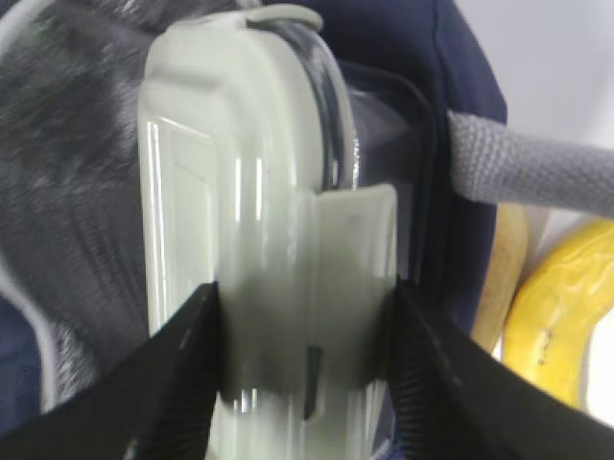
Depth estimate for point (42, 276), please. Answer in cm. about 29 cm
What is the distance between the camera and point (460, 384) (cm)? about 7 cm
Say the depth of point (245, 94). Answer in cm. about 10 cm
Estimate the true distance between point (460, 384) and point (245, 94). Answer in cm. about 7 cm
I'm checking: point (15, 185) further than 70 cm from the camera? no
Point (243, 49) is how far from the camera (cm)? about 10 cm
